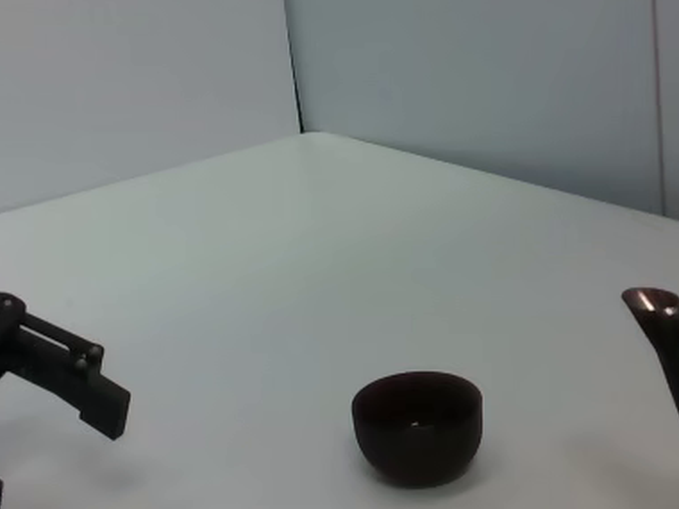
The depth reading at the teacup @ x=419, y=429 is 41.2 centimeters.
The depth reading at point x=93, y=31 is 88.5 centimeters.
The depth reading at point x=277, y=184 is 85.8 centimeters.
